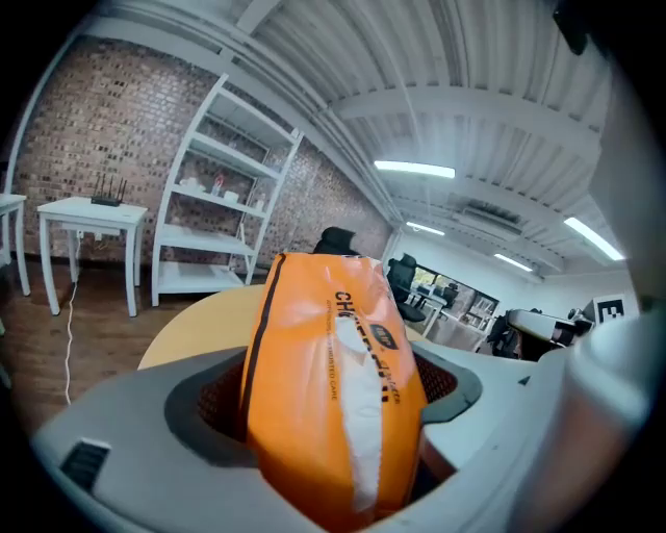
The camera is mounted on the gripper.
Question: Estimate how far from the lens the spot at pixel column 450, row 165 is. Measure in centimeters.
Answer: about 206.3 centimeters

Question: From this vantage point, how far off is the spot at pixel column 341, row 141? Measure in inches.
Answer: about 83.7 inches

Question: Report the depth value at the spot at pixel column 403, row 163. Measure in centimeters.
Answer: about 185.6 centimeters

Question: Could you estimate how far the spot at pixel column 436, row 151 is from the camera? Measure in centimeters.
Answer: about 193.7 centimeters

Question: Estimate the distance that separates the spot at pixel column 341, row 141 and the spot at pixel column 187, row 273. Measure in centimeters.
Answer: about 279.1 centimeters

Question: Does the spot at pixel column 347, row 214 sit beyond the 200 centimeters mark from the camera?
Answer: yep

